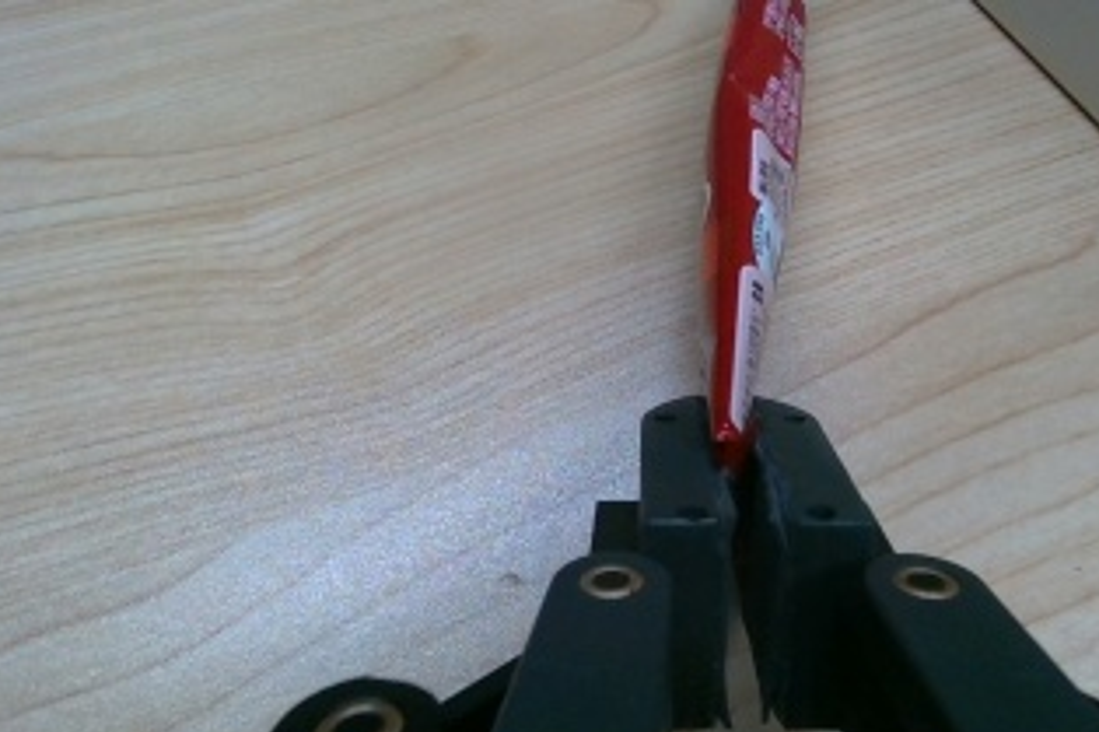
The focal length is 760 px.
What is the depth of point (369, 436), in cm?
11.9
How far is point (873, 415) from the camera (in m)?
0.12
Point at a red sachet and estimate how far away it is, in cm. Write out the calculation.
Location: (754, 194)
Edge pixels: (709, 225), (786, 235)
Span in the image = sqrt((786 - 709)**2 + (235 - 225)**2) = 78 px
Physical span ~ 1.0 cm
Depth = focal length * physical span / span in the image = 760 * 1.0 / 78 = 9.7 cm
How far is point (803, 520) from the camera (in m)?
0.07
